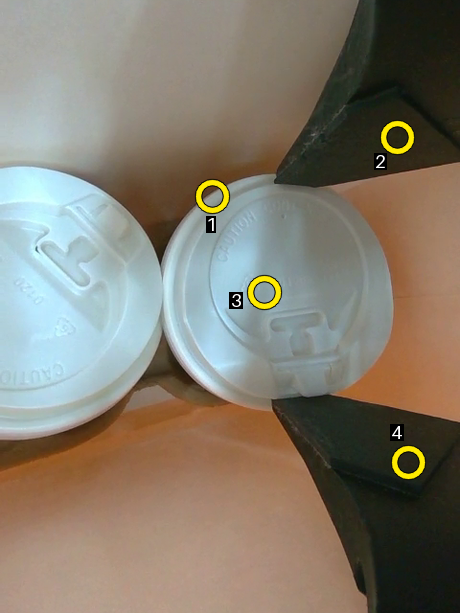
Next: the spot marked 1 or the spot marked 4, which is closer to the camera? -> the spot marked 4
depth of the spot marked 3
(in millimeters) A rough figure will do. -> 143 millimeters
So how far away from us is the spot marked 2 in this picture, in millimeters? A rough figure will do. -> 94 millimeters
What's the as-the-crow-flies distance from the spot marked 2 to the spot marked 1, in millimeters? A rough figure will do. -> 65 millimeters
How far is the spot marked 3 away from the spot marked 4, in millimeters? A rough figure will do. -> 70 millimeters
